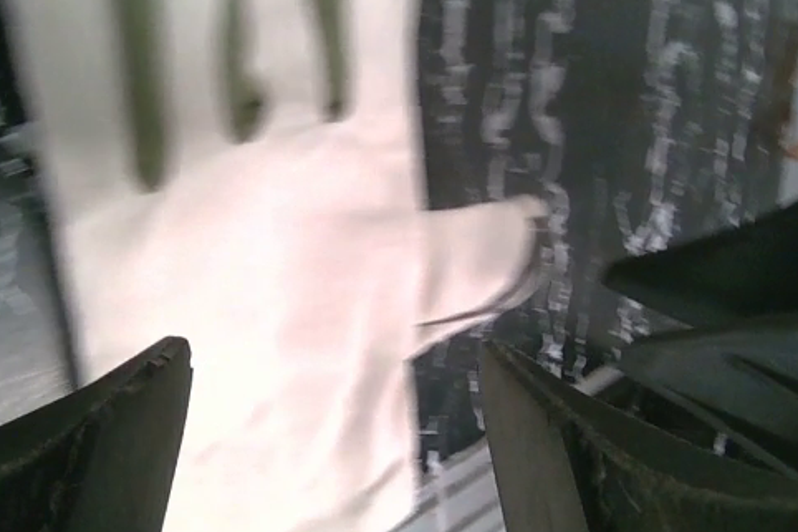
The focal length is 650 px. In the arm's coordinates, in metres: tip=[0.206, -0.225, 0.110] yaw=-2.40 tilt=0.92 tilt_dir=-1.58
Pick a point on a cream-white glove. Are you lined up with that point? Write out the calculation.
Cream-white glove: pixel (288, 249)
Going straight down, the gripper lands at: (167, 282)
Offset right in the picture ~ 0.044 m
Offset up in the picture ~ 0.006 m
Picture right, in the arm's axes = (cos(yaw), sin(yaw)) = (cos(-2.40), sin(-2.40)) = (-0.737, -0.675)
Picture up, in the arm's axes = (-sin(yaw), cos(yaw)) = (0.675, -0.737)
Move = offset right * picture right + offset up * picture up = 0.044 * (-0.737, -0.675) + 0.006 * (0.675, -0.737) = (-0.028, -0.034) m
Target = tip + move = (0.206, -0.225) + (-0.028, -0.034) = (0.178, -0.259) m
Distance to move = sqrt((-0.028)**2 + (-0.034)**2) = 0.044 m
Lined up (within 0.02 m)? 0.044 >= 0.02, so no
